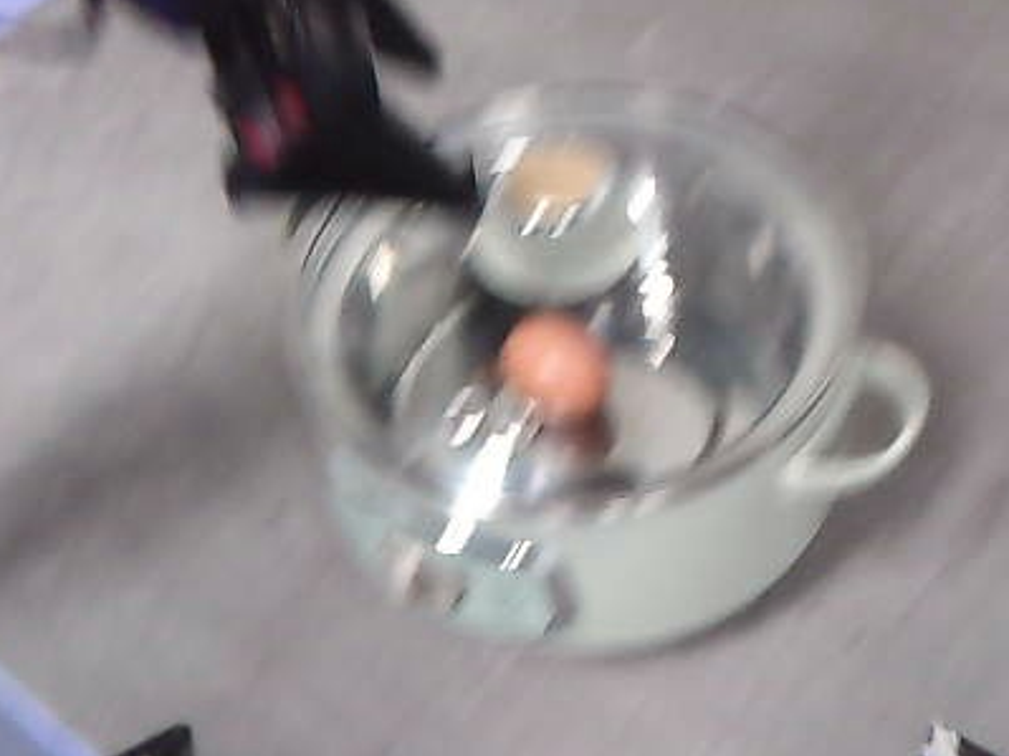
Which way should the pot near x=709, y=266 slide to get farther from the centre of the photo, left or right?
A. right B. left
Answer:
A. right
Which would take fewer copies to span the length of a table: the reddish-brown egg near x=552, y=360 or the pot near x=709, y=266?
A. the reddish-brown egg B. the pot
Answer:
B. the pot
